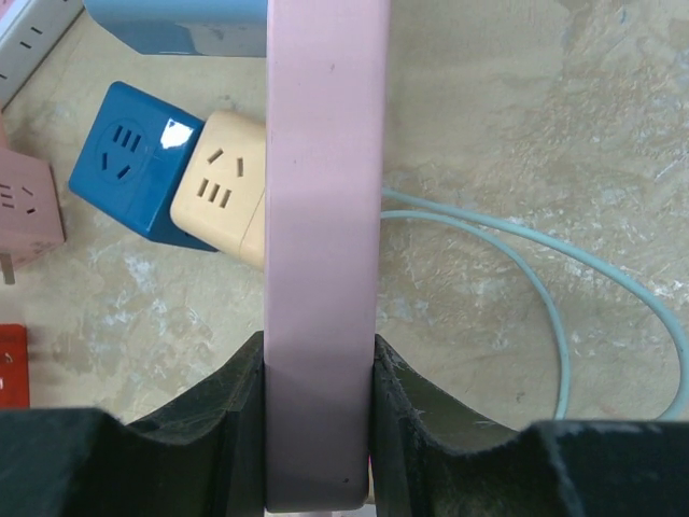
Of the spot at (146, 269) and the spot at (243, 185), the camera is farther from the spot at (146, 269).
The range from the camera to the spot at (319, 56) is 4.0 inches.
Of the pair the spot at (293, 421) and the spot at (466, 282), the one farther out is the spot at (466, 282).
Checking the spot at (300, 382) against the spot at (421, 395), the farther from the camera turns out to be the spot at (300, 382).
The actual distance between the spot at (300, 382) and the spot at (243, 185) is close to 4.0 inches.
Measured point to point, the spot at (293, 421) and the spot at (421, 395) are 1.4 inches apart.
